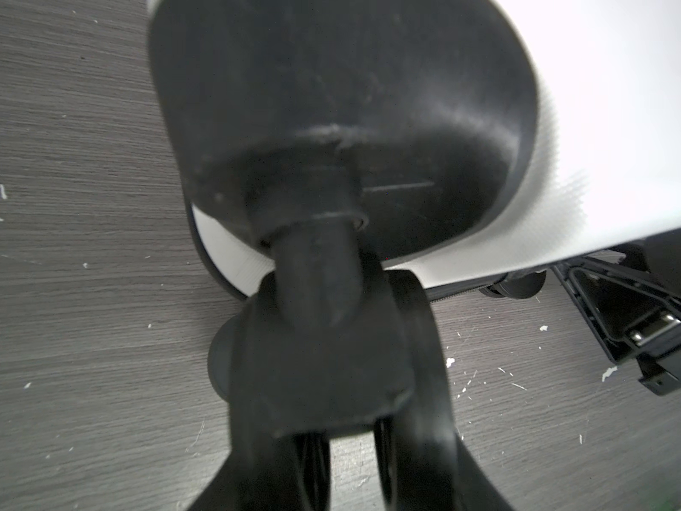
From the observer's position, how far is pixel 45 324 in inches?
7.44

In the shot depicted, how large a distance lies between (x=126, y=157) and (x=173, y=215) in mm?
55

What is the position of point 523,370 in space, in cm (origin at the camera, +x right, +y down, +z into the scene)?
(19.5, 11.4, 30.6)

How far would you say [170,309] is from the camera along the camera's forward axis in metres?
0.212

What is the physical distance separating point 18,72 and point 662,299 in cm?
47.6

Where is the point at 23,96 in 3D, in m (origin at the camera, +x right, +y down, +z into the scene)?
(-0.230, -0.107, 0.207)

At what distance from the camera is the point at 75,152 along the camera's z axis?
21.1cm

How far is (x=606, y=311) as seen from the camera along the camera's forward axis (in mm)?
213

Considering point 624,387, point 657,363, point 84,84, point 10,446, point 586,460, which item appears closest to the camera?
point 10,446

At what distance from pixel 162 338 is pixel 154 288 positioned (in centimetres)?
3.4

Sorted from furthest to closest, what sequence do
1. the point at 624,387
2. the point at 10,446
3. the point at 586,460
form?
1. the point at 624,387
2. the point at 586,460
3. the point at 10,446

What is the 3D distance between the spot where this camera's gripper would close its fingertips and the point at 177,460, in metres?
0.171

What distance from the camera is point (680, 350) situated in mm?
186

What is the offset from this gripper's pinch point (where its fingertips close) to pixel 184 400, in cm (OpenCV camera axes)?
(-11.0, 4.7, 11.0)

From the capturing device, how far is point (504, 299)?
317 mm

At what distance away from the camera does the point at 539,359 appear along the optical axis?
0.317m

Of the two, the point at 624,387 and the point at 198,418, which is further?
the point at 624,387

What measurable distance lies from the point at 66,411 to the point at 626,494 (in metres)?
0.528

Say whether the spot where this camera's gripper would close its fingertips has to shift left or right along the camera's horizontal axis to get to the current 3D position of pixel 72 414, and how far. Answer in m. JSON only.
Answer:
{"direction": "left", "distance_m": 0.169}

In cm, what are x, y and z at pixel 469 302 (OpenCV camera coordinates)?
(13.6, 4.6, 30.1)

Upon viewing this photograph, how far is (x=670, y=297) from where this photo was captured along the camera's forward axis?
188 mm

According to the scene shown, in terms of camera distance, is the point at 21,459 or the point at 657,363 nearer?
the point at 21,459

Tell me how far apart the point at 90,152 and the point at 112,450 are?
0.639ft

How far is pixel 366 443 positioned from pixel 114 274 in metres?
0.226

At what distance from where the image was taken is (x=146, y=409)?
19.8cm

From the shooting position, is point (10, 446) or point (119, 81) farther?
point (119, 81)

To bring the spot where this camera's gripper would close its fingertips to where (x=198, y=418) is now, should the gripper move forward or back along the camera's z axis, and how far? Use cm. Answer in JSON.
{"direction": "forward", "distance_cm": 11.0}
